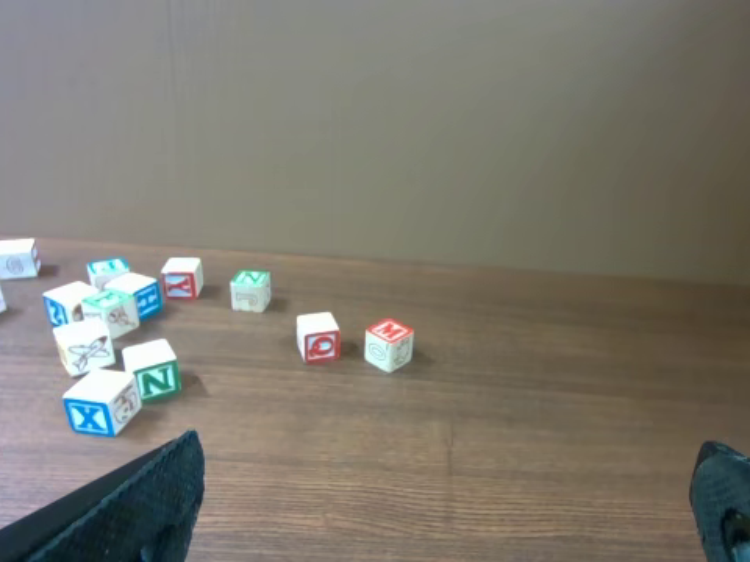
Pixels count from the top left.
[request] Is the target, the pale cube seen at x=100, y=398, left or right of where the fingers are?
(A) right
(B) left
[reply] (B) left
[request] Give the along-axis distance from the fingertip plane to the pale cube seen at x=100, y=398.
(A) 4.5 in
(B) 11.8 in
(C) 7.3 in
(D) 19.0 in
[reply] (C) 7.3 in
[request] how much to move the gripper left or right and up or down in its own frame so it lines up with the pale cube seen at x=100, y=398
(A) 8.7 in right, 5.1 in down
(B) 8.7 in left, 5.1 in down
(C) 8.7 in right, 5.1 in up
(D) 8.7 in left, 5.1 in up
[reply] (B) 8.7 in left, 5.1 in down
